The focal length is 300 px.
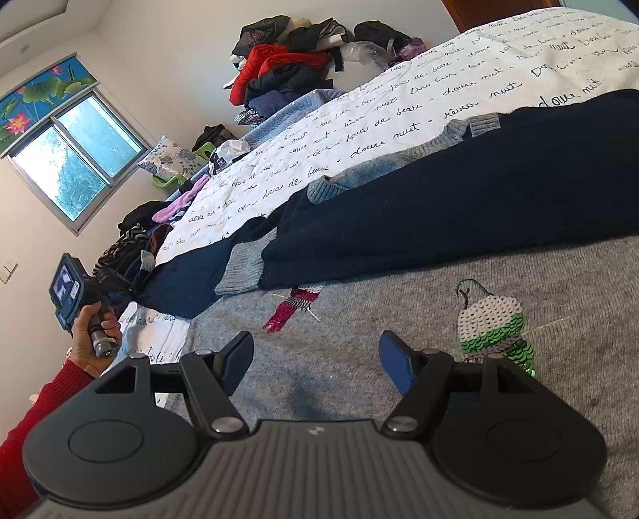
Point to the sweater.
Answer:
(399, 327)

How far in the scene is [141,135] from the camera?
2.30 m

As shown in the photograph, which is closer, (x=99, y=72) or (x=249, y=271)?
(x=249, y=271)

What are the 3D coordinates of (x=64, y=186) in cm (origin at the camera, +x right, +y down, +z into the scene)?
(-199.3, -64.1, 167.4)

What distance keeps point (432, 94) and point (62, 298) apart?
25.17 inches

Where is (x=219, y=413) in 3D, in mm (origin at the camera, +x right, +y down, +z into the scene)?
(-22, 34, 60)

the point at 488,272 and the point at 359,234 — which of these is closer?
the point at 488,272

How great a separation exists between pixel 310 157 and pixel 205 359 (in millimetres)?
406

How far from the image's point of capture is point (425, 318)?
151 millimetres

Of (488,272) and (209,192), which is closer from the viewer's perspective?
(488,272)

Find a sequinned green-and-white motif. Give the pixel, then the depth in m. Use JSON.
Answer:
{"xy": [495, 327], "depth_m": 0.121}

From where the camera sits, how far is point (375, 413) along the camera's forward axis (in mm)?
131

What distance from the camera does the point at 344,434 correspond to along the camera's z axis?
54 mm

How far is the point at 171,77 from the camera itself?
223.0 cm

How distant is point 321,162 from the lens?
0.40m

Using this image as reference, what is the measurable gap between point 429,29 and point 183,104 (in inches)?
93.01

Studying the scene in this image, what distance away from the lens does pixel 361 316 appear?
0.594 feet

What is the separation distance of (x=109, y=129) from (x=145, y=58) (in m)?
0.83

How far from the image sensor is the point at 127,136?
7.243 ft
